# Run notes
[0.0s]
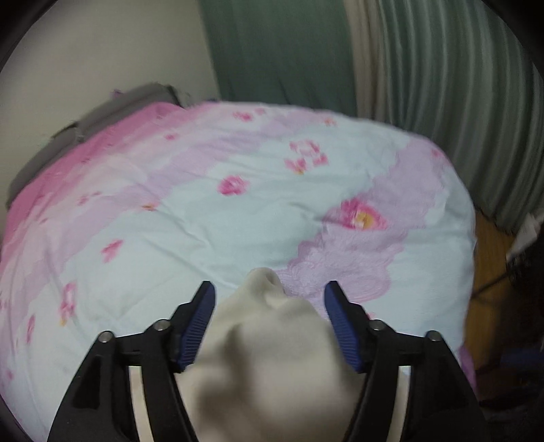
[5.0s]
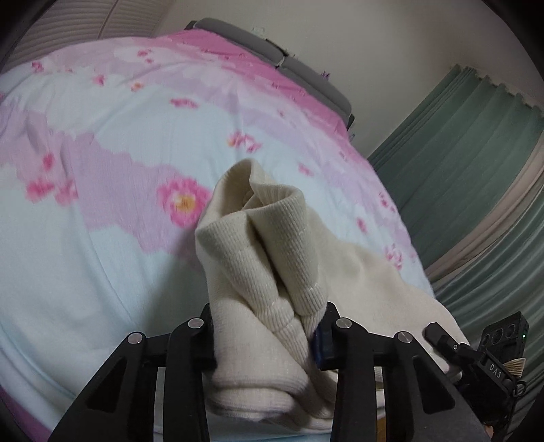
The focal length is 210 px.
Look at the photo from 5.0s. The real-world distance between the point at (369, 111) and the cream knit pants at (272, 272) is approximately 2594 millimetres.
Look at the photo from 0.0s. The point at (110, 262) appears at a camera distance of 249 millimetres.
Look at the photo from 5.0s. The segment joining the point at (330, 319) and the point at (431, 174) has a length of 2098 millimetres.
